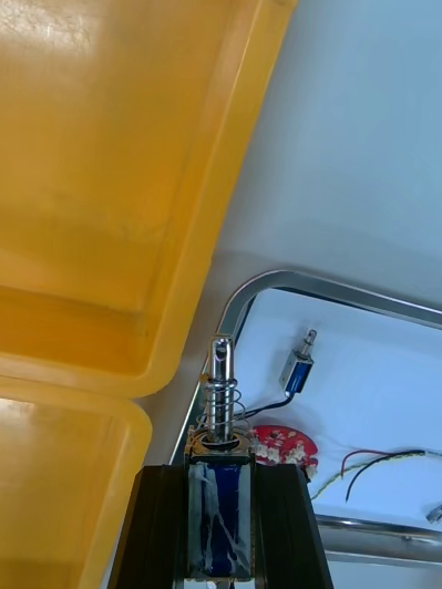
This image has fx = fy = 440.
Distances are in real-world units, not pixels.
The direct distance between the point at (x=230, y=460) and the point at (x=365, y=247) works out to 24.2 centimeters.
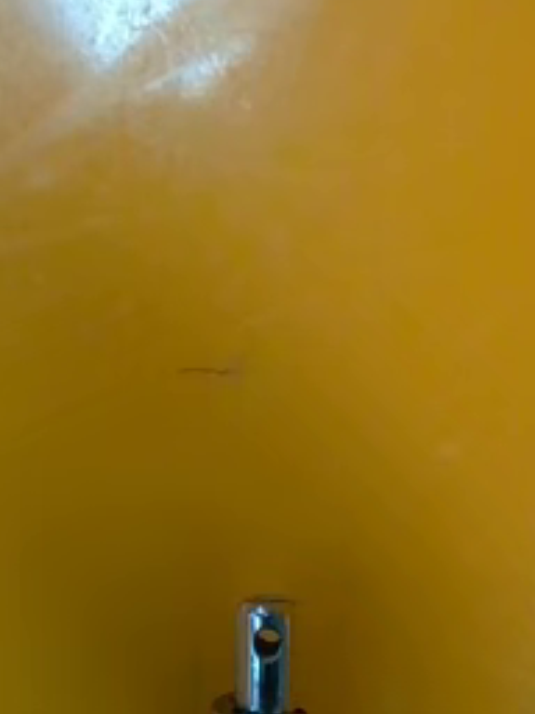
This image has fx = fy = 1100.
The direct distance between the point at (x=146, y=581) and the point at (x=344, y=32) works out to 5.2 centimeters.
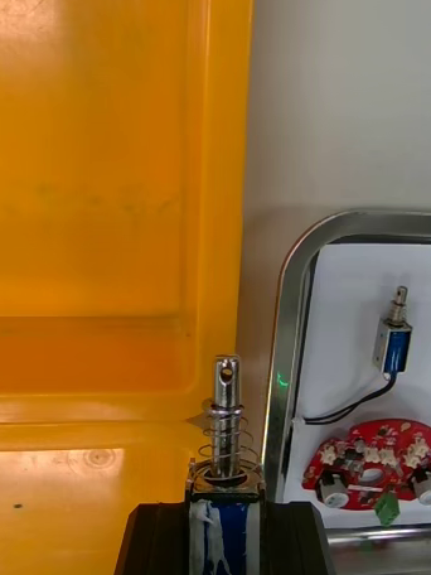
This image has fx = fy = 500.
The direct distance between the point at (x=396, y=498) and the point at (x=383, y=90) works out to 26.0 centimeters.
